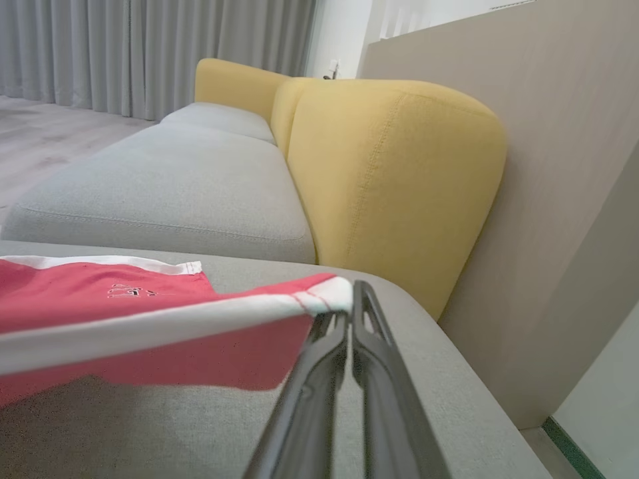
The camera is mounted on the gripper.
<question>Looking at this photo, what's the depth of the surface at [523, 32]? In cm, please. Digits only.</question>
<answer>67.0</answer>
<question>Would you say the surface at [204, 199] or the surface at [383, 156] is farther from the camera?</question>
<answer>surface at [204, 199]</answer>
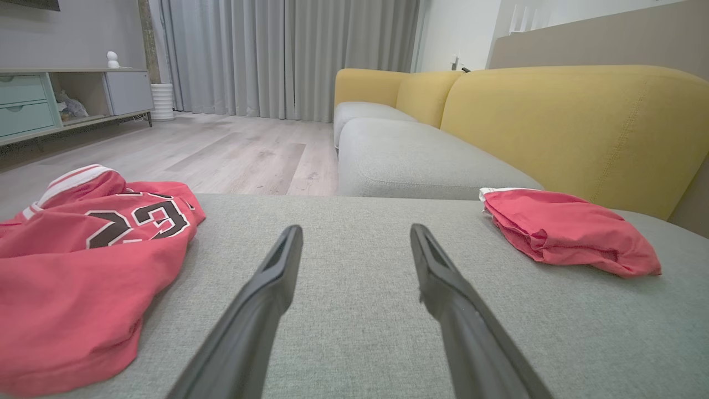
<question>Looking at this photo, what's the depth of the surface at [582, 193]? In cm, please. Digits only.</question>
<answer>70.6</answer>
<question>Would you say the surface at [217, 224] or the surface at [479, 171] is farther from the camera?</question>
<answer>surface at [479, 171]</answer>
